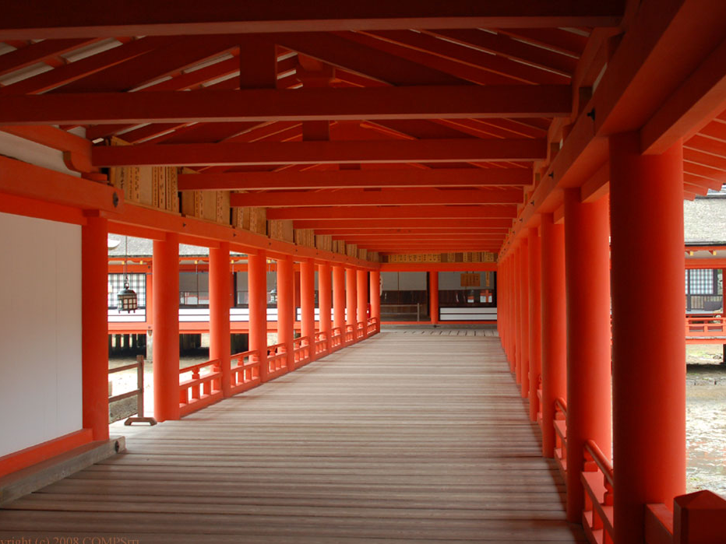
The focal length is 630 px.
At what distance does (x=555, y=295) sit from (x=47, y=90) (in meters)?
4.33

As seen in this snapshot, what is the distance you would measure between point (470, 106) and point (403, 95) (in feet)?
1.40

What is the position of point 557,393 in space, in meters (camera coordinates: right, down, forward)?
(1.75, 1.09, 5.66)

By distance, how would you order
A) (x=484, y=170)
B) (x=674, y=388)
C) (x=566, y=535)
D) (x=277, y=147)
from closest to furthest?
(x=674, y=388), (x=566, y=535), (x=277, y=147), (x=484, y=170)

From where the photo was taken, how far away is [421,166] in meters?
8.78

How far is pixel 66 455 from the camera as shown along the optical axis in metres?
5.28

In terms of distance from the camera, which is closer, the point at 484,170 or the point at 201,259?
the point at 484,170

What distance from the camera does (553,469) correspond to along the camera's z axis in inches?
210

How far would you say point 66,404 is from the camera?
548 cm

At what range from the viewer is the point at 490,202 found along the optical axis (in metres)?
7.91

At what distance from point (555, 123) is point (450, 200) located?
11.7 feet

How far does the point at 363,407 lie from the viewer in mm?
8329

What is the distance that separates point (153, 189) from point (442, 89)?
398 cm

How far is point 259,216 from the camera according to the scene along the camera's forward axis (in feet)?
33.3

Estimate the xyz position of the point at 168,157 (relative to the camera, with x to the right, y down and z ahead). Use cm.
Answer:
(-168, -99, 543)

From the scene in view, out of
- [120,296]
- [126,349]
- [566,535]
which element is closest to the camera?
[566,535]

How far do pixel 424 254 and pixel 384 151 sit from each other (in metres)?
17.5

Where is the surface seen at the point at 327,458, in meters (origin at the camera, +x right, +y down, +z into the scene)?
(-0.33, 1.71, 5.76)

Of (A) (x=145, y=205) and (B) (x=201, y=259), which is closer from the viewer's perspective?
(A) (x=145, y=205)

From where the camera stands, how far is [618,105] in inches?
93.1

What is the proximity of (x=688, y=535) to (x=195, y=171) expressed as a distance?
680 centimetres

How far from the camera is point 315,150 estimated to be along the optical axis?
16.9ft

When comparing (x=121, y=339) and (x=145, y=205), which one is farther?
(x=121, y=339)
